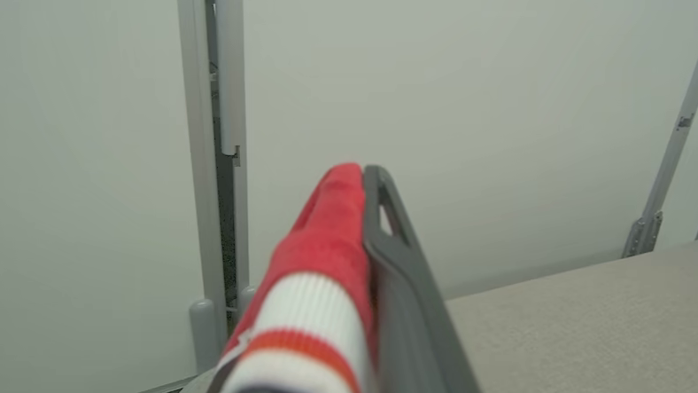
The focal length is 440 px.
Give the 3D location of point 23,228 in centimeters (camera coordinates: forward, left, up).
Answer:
(55.7, 41.3, -4.0)

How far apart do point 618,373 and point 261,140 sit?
52.3 cm

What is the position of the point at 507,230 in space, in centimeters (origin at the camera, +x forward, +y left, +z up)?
(98.3, -35.9, -7.6)

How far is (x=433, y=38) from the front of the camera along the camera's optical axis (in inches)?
26.26

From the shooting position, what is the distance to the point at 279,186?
2.248ft

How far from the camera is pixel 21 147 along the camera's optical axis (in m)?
0.513

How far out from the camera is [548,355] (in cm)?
47.4

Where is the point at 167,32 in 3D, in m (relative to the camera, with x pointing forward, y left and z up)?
(0.519, 0.223, 0.201)

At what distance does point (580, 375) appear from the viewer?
0.449m

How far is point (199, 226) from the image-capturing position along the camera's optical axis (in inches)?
26.13

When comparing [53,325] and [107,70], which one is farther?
[53,325]

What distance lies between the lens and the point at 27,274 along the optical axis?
0.587m

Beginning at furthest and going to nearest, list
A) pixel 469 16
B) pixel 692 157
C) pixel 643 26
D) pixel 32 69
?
pixel 692 157, pixel 643 26, pixel 469 16, pixel 32 69

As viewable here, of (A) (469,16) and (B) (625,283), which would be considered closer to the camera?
(B) (625,283)

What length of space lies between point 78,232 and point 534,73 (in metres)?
0.792

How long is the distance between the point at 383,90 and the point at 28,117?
1.541 ft

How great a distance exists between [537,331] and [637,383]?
0.352 feet

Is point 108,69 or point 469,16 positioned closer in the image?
point 108,69

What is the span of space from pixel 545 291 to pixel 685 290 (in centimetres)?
20.0

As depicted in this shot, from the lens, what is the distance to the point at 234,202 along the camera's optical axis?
672mm

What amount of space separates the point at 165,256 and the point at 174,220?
6.2 centimetres

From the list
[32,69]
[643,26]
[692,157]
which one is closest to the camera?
[32,69]

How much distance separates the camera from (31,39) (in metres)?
0.466
